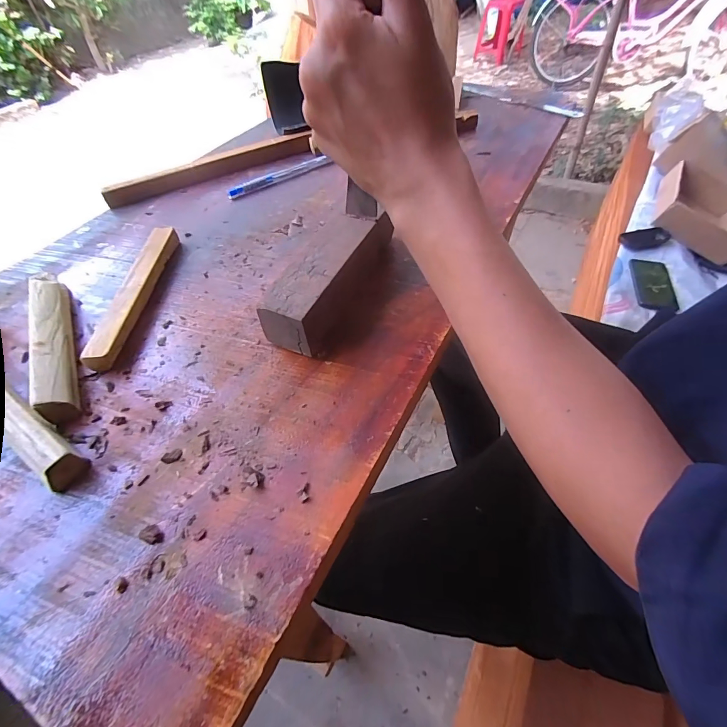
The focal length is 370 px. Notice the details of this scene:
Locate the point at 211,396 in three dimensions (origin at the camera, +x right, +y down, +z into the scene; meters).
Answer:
(-0.099, 0.021, 0.237)

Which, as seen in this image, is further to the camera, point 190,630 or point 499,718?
point 499,718

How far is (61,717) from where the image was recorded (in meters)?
0.146

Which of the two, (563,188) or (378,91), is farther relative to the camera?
(563,188)

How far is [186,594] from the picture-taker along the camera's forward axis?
0.169m

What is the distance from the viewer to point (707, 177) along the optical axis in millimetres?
1132

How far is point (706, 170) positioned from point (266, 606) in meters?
1.628

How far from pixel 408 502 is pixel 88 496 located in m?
0.327

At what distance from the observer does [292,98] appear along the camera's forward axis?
1.723ft

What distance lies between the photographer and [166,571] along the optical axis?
17.6 centimetres

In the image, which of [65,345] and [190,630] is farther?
[65,345]

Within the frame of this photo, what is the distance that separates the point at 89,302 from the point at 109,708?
276 millimetres

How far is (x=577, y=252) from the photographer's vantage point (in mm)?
1736

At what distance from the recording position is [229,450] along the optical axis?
0.213m

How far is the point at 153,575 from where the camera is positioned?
0.175m

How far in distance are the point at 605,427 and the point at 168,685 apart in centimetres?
22.7

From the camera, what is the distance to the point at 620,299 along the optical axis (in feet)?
2.716

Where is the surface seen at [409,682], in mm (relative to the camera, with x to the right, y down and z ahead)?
(104, 720, 827)

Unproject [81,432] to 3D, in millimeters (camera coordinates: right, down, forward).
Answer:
(-175, 43, 227)

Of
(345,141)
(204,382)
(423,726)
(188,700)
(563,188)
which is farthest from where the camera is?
(563,188)

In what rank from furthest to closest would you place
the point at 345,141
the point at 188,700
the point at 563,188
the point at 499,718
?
the point at 563,188 → the point at 499,718 → the point at 345,141 → the point at 188,700

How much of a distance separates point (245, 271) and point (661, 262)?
3.367 ft

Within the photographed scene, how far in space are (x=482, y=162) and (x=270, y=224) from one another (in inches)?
10.07
